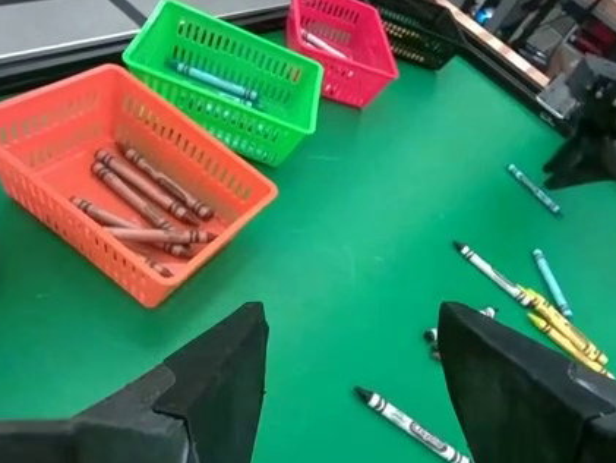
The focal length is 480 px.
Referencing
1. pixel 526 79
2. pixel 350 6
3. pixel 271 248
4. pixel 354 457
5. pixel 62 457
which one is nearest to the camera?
pixel 62 457

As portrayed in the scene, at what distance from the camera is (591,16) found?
4.141 feet

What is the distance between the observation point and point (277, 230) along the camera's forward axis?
0.358 m

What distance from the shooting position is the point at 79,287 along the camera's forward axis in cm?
26.9

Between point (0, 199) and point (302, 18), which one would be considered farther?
point (302, 18)

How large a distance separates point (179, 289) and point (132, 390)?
23.5 cm

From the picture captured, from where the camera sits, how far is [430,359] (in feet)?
1.122

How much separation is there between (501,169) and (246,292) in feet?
1.247

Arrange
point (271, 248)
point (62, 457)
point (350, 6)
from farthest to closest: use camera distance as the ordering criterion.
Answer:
point (350, 6) → point (271, 248) → point (62, 457)

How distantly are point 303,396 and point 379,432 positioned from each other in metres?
0.053

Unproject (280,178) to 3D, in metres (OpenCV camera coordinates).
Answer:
(-0.023, -0.044, 0.395)

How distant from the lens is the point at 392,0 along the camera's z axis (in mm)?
627

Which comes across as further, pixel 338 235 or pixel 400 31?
pixel 400 31

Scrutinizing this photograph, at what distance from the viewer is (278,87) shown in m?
0.425

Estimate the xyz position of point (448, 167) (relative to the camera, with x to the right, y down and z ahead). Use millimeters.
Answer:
(152, -68, 514)

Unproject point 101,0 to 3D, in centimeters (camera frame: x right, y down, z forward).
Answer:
(-57.5, -64.2, 132.6)

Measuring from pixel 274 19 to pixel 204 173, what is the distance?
273 mm

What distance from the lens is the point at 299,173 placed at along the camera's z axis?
0.409 meters

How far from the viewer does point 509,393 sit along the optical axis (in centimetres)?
7.3

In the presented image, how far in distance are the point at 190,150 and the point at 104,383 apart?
154 mm

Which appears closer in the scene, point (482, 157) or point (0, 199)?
point (0, 199)

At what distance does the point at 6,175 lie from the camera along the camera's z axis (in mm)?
261

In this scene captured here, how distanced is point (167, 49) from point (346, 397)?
12.26 inches
